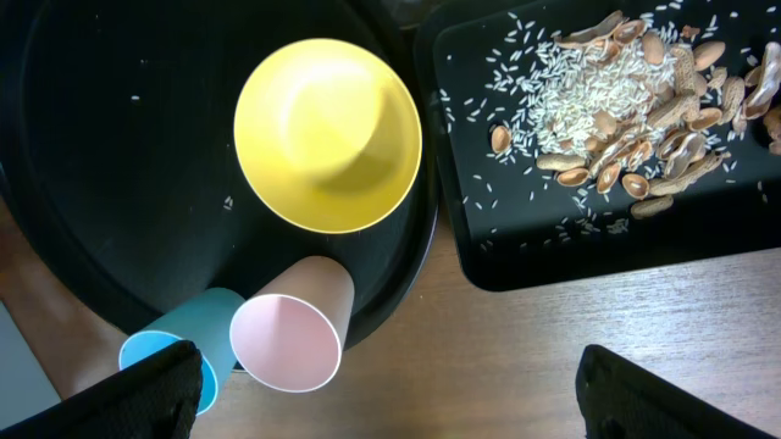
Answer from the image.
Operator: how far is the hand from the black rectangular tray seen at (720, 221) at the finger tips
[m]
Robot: ~0.292 m
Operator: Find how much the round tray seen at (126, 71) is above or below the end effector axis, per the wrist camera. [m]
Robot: 0.049 m up
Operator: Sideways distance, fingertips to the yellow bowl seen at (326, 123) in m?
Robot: 0.045 m to the left
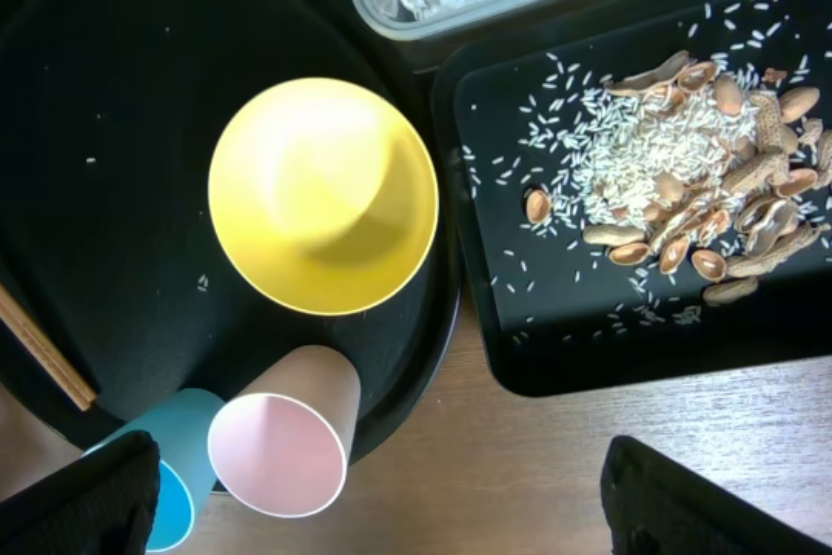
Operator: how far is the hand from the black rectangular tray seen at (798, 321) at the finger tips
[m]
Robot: ~0.290 m
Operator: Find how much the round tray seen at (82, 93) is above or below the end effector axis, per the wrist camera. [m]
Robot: 0.047 m up
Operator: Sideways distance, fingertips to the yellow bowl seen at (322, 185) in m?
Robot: 0.034 m to the left
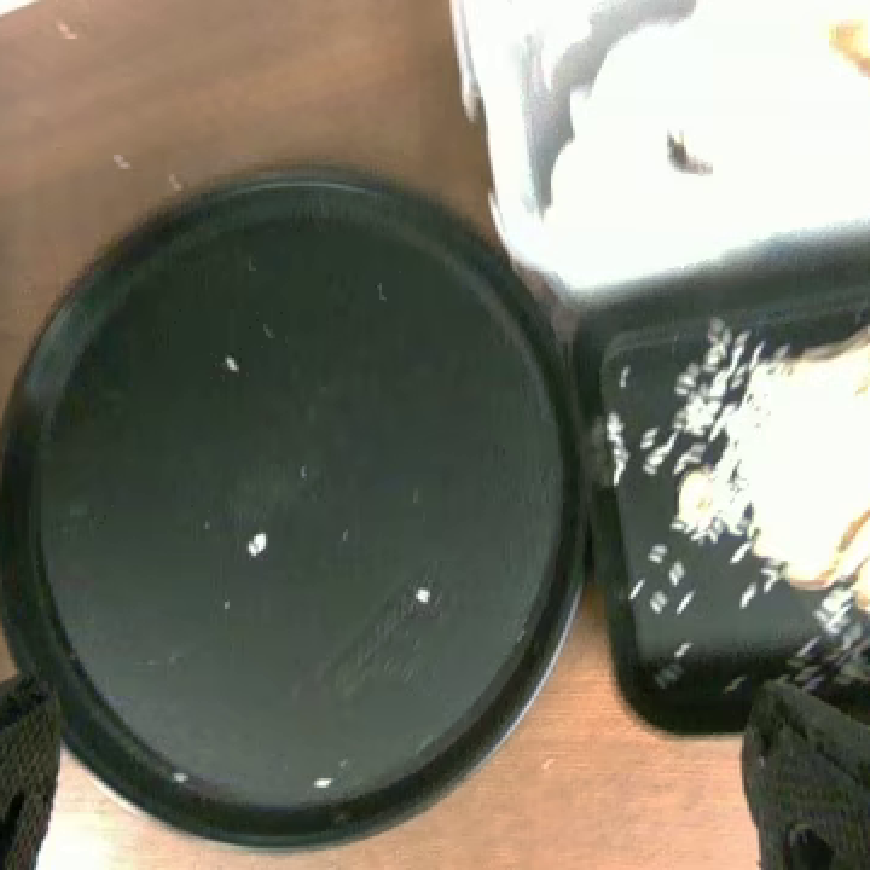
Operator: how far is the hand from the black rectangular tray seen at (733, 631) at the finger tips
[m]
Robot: ~0.300 m
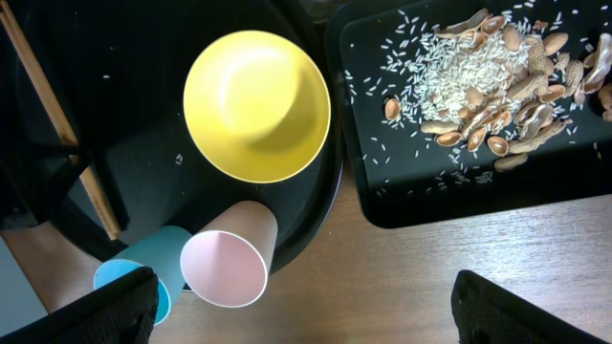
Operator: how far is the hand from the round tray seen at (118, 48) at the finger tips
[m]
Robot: ~0.306 m
